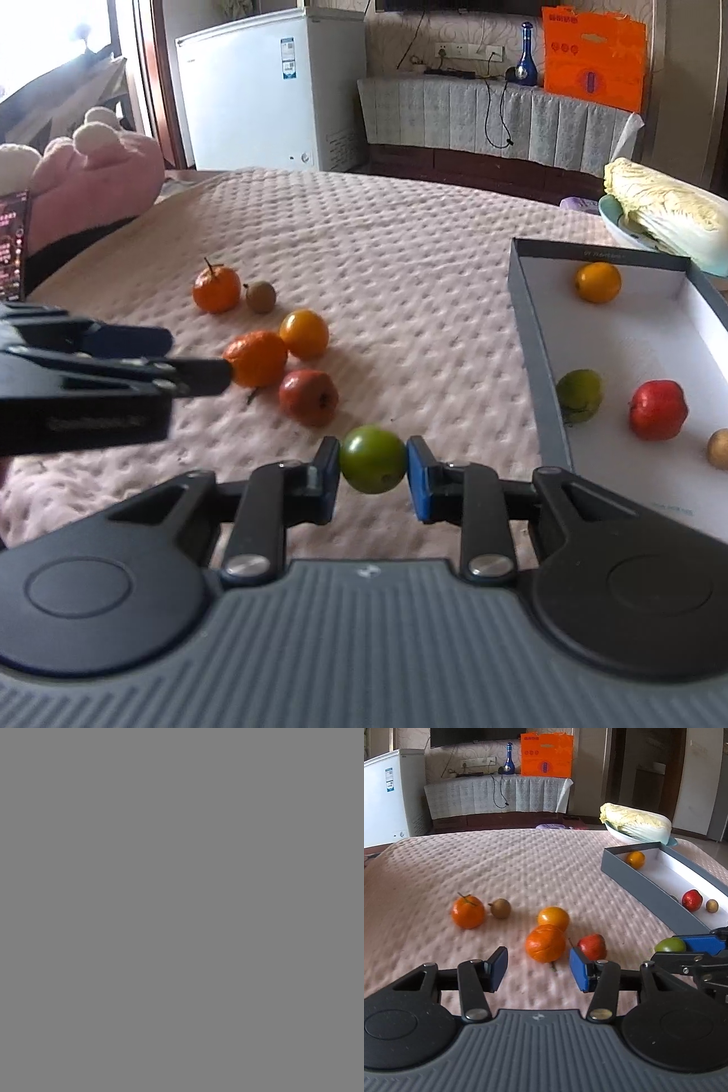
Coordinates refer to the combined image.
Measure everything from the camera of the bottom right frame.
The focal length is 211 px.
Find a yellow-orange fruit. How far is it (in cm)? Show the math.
Pixel: (553, 918)
Edge pixels: (538, 913), (569, 921)
Size in pixels = sqrt((569 - 538)^2 + (921 - 913)^2) = 32 px
Real size ≈ 3.5 cm
Distance from the camera = focal length * real size / size in pixels = 211 * 3.5 / 32 = 23.1 cm
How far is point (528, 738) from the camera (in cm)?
123.9
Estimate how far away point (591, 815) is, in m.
2.085
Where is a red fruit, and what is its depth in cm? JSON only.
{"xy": [591, 946], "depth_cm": 19.1}
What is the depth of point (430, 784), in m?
1.363
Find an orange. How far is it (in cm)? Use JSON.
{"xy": [545, 943], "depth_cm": 19.0}
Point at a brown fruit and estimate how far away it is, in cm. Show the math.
Pixel: (500, 908)
Edge pixels: (491, 914), (510, 904)
Size in pixels = sqrt((510 - 491)^2 + (914 - 904)^2) = 21 px
Real size ≈ 2.5 cm
Distance from the camera = focal length * real size / size in pixels = 211 * 2.5 / 21 = 25.1 cm
